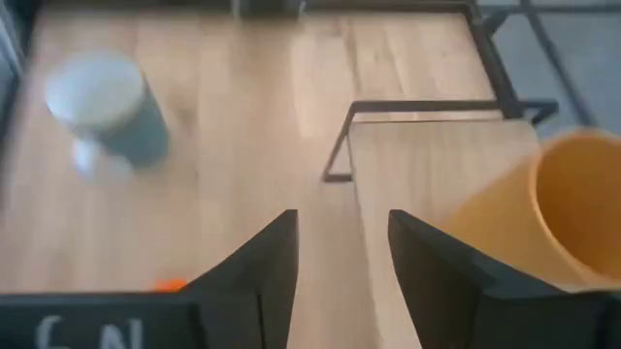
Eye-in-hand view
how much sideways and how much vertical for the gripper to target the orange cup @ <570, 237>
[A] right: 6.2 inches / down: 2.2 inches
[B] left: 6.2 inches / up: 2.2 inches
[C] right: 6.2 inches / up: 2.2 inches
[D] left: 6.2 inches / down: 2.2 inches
[A] right: 6.2 inches / down: 2.2 inches
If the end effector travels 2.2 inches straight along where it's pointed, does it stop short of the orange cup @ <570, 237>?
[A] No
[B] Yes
[B] Yes
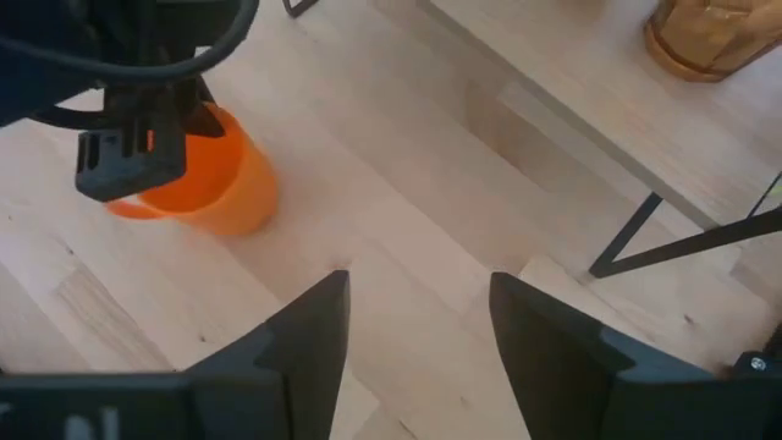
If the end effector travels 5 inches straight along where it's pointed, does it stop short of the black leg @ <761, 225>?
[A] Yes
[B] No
[B] No
